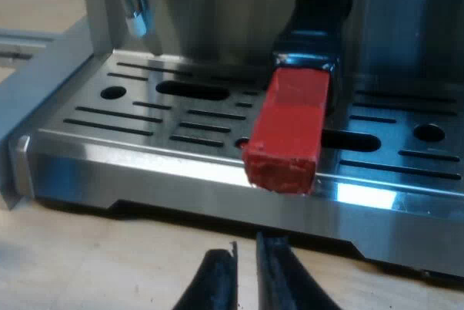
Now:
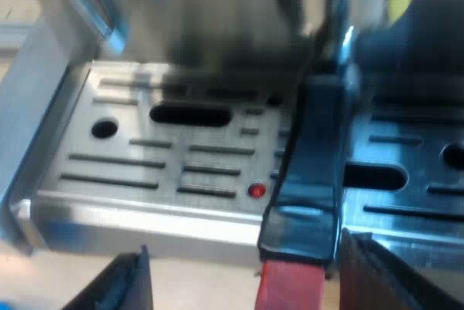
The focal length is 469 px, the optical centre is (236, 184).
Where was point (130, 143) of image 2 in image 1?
[134, 103]
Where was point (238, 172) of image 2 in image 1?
[229, 130]
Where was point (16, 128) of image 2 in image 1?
[32, 90]
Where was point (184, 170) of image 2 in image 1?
[179, 125]
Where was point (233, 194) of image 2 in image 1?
[221, 144]
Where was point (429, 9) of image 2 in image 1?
[406, 13]
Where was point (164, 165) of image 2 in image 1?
[161, 120]
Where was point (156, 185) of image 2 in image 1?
[151, 133]
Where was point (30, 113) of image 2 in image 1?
[47, 82]
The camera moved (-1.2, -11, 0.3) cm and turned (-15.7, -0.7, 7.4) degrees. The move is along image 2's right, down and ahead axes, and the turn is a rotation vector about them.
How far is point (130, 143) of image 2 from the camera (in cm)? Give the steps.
In image 1: (134, 103)
Lens distortion: small
With the camera's turn undone = (134, 103) rotated by (15.7, 0.7, -7.4) degrees = (112, -23)
Disparity in y = -23 - 143 = -166 px
Pixels from centre = -23 - 184 = -207 px
Depth = (focal length · move down - pixels from centre · move ahead) / disparity = (469 · (-11) - (-207) · 0.3) / (-166) = (-5159 - (-62.1)) / (-166) = -5096.9 / (-166) = 30.7 cm
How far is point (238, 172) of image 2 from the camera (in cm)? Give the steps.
In image 1: (229, 130)
Lens distortion: small
With the camera's turn undone = (229, 130) rotated by (15.7, 0.7, -7.4) degrees = (218, -7)
Disparity in y = -7 - 172 = -179 px
Pixels from centre = -7 - 184 = -191 px
Depth = (focal length · move down - pixels from centre · move ahead) / disparity = (469 · (-11) - (-191) · 0.3) / (-179) = (-5159 - (-57.3)) / (-179) = -5101.7 / (-179) = 28.5 cm
